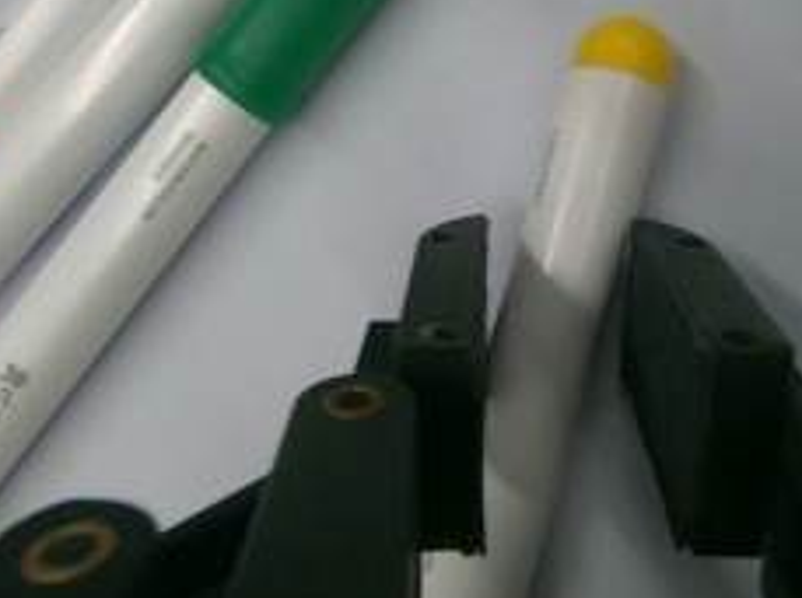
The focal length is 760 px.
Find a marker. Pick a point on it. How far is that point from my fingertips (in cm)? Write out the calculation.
Where the fingertips would meet: pixel (542, 268), depth ≈ 11.2 cm
Marker: pixel (131, 61), depth ≈ 12.2 cm
Ahead = object depth - fingertip depth = 12.2 - 11.2 = 1.0 cm
Right of the fingertips ≈ -6.5 cm
Down from the fingertips ≈ -3.3 cm
Straight-line distance = sqrt(ahead^2 + right^2 + down^2) = sqrt(1.0^2 + (-6.5)^2 + (-3.3)^2) = 7.4 cm
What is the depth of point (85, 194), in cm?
13.1
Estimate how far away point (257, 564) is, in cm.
5.1
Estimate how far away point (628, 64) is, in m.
0.105
